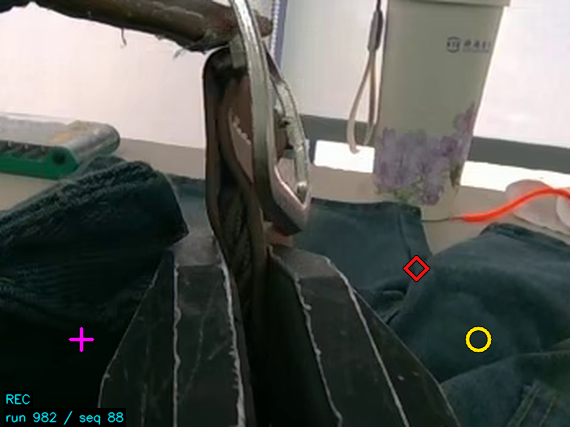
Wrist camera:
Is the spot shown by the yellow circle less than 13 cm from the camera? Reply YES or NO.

NO.

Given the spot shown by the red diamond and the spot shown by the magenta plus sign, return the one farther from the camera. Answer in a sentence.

I'd go with the spot shown by the red diamond.

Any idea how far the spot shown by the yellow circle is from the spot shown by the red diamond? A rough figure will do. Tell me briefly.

About 10 cm, straight-line.

